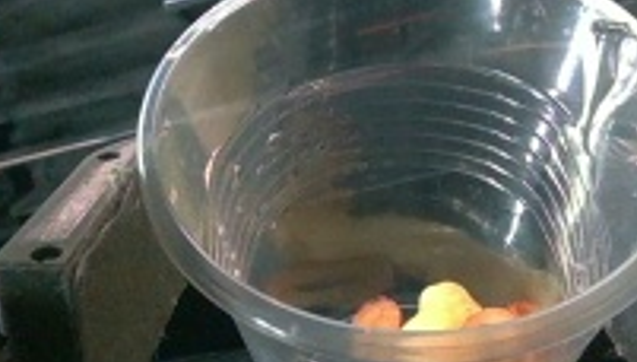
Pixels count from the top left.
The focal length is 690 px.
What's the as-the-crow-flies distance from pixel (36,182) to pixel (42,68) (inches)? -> Roughly 16.1 in in a straight line.
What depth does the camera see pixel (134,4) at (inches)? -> Its depth is about 82.9 in.
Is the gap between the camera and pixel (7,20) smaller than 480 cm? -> Yes.
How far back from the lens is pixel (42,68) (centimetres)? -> About 216.8 cm.
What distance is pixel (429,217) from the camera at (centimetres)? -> 14.6 cm, roughly.
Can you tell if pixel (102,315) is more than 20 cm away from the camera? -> No.
